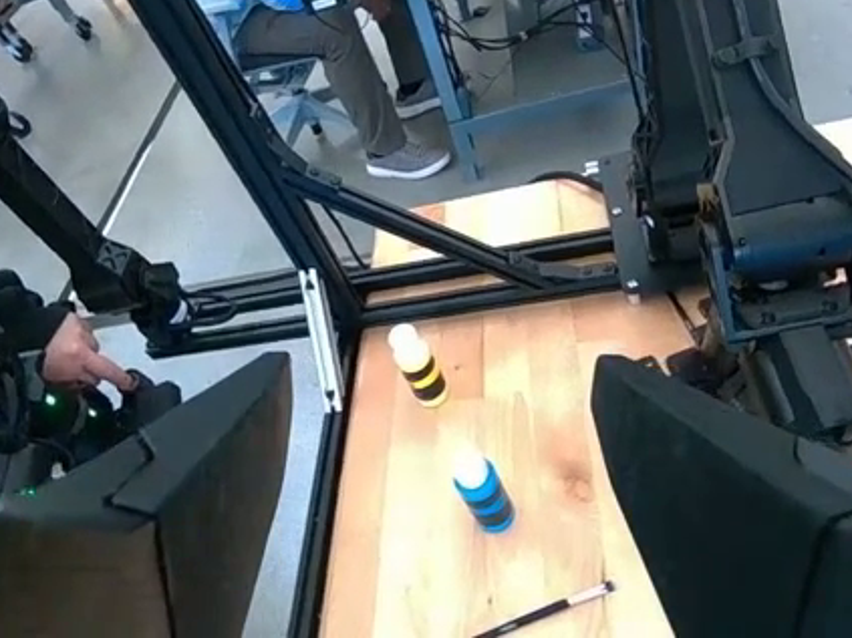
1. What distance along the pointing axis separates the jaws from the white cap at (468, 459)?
around 31.6 cm
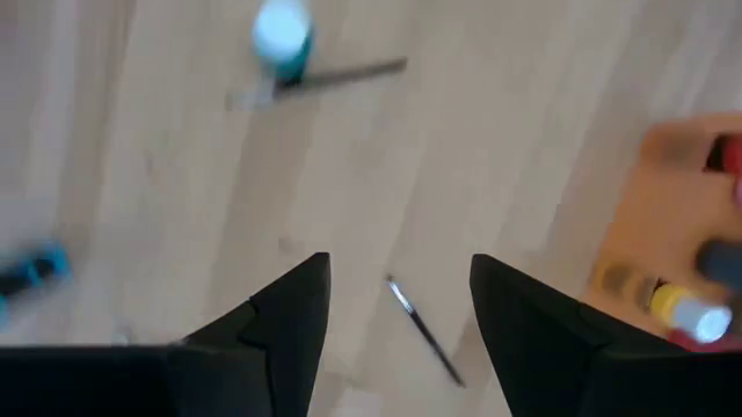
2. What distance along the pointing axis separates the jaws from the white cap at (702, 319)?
around 13.3 cm
